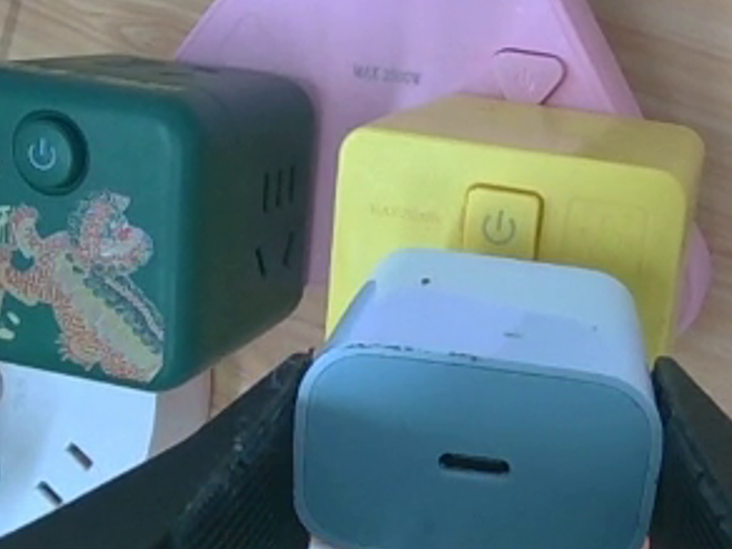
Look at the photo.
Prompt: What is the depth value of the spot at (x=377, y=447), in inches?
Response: 4.7 inches

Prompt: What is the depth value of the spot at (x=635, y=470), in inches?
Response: 4.5 inches

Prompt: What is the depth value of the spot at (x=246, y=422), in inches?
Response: 4.8 inches

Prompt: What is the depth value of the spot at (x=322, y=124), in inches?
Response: 9.8 inches

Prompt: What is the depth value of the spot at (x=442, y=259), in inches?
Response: 6.1 inches

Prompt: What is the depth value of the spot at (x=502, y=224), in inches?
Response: 6.9 inches

